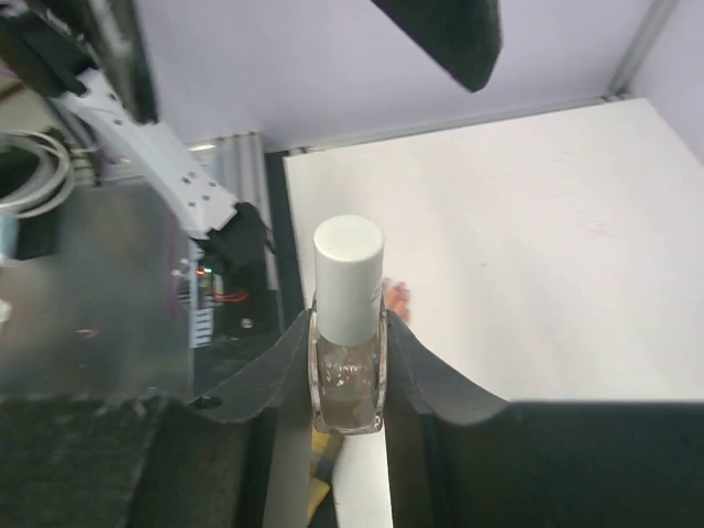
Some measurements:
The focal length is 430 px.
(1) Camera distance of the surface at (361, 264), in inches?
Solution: roughly 3.6in
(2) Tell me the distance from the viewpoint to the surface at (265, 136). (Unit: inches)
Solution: roughly 32.6in
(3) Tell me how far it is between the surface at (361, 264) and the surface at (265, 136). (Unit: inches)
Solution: roughly 31.4in
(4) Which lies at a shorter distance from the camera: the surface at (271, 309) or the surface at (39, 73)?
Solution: the surface at (39, 73)
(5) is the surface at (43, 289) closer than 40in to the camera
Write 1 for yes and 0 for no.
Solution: 1
